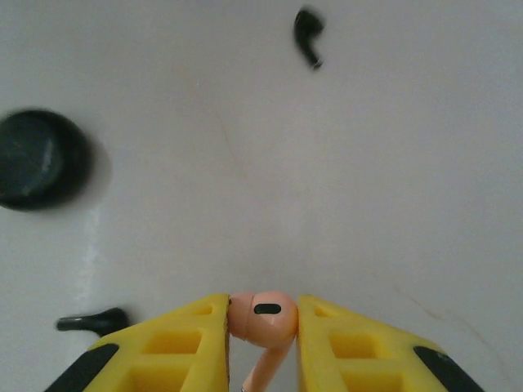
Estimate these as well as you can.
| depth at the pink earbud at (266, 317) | 8.2 cm |
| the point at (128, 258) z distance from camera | 15.0 cm |
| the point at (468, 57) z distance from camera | 17.1 cm |
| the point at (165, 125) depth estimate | 16.4 cm |
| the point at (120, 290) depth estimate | 14.7 cm |
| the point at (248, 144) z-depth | 16.2 cm |
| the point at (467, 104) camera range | 16.5 cm |
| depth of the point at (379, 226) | 15.2 cm |
